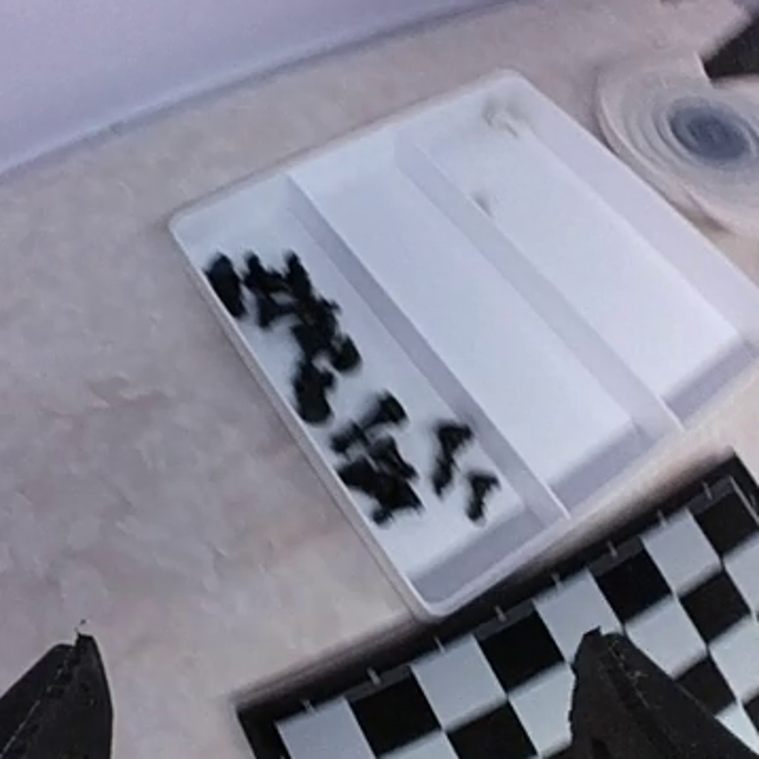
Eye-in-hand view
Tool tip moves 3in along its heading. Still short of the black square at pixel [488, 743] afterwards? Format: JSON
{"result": true}

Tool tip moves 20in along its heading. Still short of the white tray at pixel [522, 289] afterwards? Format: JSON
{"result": false}

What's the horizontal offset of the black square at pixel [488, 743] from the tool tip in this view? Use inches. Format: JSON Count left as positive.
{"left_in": -2.7}

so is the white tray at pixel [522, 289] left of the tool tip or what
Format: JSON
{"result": false}

